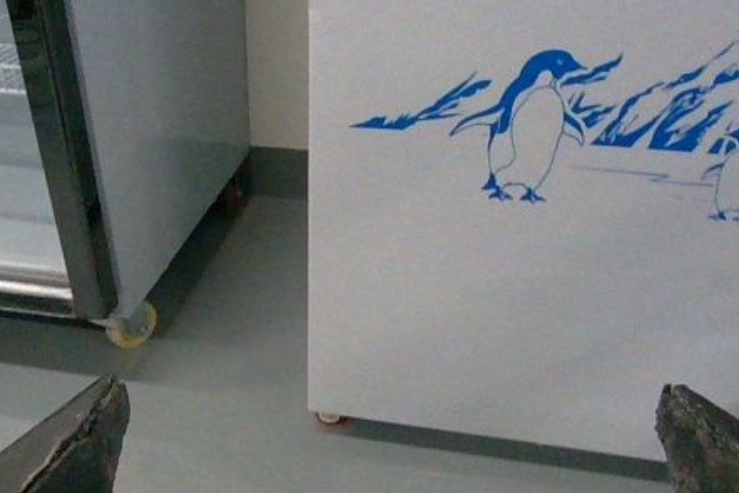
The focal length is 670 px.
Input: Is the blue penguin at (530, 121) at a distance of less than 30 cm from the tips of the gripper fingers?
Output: no
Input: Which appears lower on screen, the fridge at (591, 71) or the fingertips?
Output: the fingertips
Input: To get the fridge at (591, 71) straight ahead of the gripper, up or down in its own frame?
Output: down
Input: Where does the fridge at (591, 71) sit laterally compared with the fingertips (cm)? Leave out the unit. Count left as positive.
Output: -17.9
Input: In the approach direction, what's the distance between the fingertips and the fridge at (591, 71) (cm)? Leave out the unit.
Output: 40.7
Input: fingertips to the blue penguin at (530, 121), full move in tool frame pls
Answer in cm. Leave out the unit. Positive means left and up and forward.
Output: [-14.3, -9.0, 41.6]
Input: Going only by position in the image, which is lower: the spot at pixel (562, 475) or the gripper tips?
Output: the spot at pixel (562, 475)
